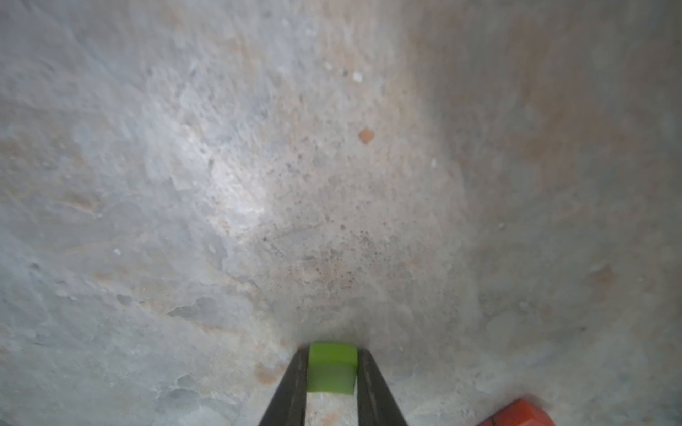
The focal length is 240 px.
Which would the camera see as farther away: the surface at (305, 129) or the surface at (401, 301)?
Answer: the surface at (401, 301)
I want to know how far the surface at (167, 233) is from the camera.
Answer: 75mm
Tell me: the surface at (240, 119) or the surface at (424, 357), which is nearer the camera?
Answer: the surface at (240, 119)
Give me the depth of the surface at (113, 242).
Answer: 76mm
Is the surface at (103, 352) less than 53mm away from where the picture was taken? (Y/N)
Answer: N
